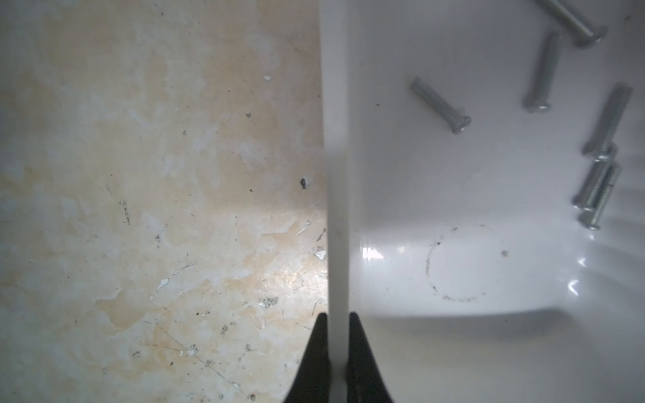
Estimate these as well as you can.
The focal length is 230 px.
<question>depth of the point at column 277, row 169
(Unit: millimeters) Tell me briefly.</question>
<answer>Depth: 142 millimetres.</answer>
<question>depth of the point at column 80, row 207
(Unit: millimeters) Tell me briefly.</question>
<answer>Depth: 160 millimetres.</answer>
<question>depth of the screws at column 441, row 107
(Unit: millimeters) Tell me briefly.</question>
<answer>Depth: 119 millimetres.</answer>
<question>depth of the point at column 127, row 69
(Unit: millimeters) Tell me briefly.</question>
<answer>Depth: 140 millimetres.</answer>
<question>depth of the point at column 548, row 93
(Unit: millimeters) Tell me briefly.</question>
<answer>Depth: 114 millimetres.</answer>
<question>depth of the point at column 211, row 195
(Unit: millimeters) Tell me briefly.</question>
<answer>Depth: 150 millimetres.</answer>
